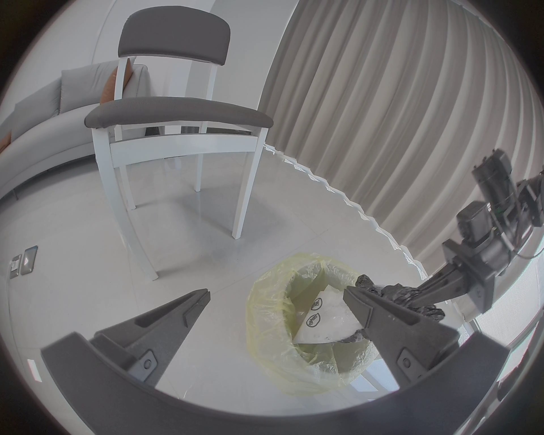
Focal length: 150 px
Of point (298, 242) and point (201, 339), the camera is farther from point (298, 242).
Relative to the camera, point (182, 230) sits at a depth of 53.8 cm.
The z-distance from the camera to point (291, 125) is 151.1 cm.
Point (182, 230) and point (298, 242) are 51.6 cm apart.
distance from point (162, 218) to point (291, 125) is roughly 160.5 cm
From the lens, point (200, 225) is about 58.4 cm away.
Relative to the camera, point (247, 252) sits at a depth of 56.3 cm.
